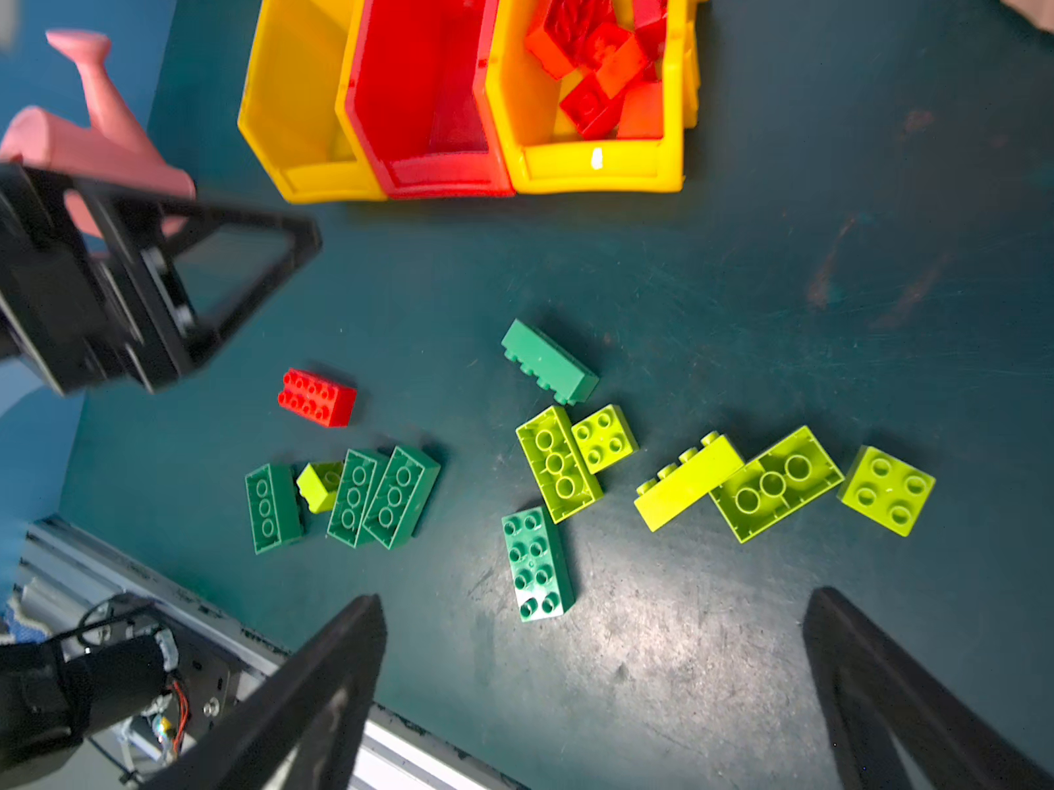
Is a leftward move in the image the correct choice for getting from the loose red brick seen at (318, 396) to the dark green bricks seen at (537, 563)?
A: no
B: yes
A
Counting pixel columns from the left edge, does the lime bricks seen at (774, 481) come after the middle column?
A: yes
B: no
A
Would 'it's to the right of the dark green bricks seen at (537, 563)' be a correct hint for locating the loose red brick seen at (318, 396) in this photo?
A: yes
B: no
B
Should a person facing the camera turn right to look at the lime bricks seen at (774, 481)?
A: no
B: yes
A
